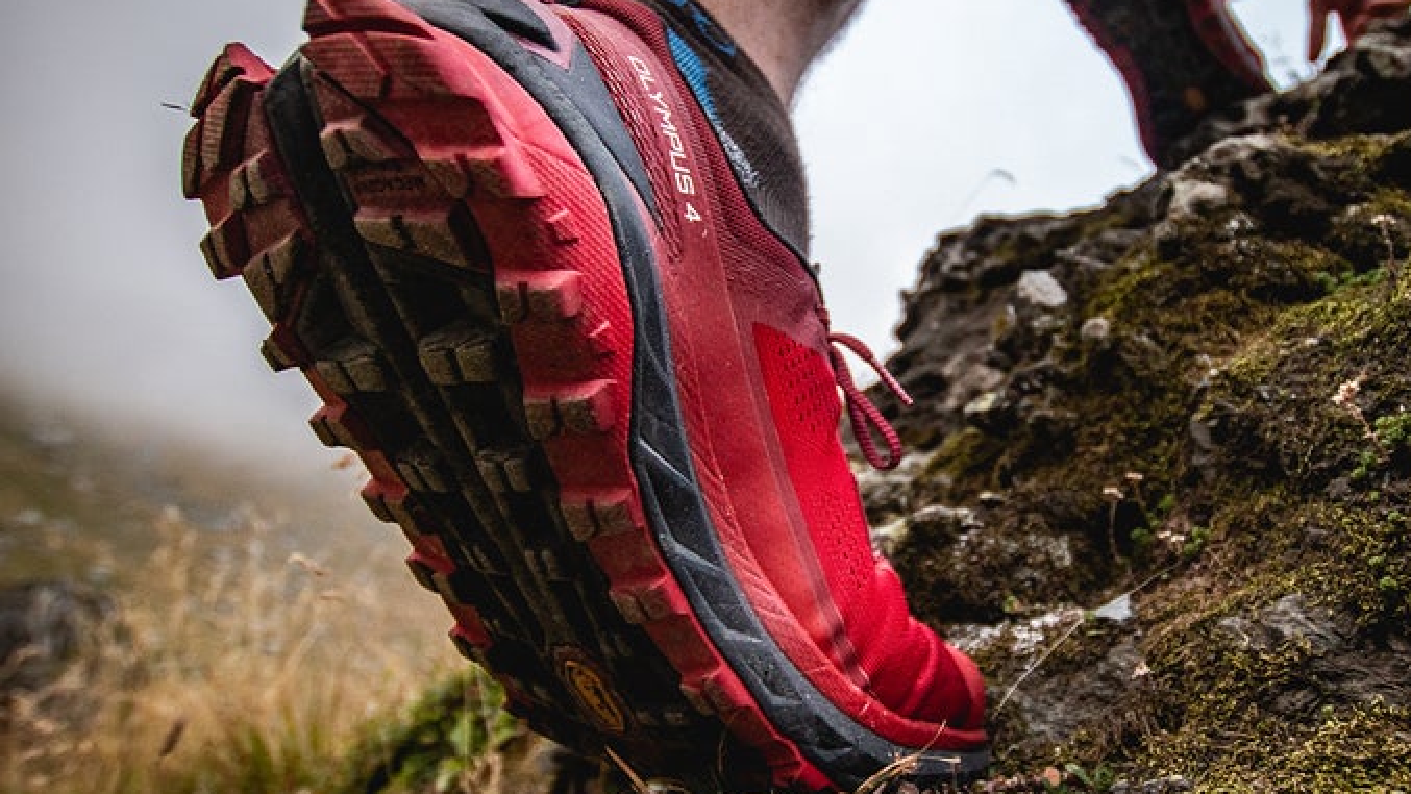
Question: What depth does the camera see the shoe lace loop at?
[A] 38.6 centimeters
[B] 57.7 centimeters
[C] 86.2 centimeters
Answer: A

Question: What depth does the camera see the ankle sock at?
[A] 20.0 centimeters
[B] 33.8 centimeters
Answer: B

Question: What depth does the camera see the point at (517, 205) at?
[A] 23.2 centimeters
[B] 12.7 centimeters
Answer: A

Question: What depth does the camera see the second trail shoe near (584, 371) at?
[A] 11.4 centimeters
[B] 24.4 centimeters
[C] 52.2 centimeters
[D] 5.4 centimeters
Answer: B

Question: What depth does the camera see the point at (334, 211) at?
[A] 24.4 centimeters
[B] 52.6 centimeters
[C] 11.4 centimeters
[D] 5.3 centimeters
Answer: A

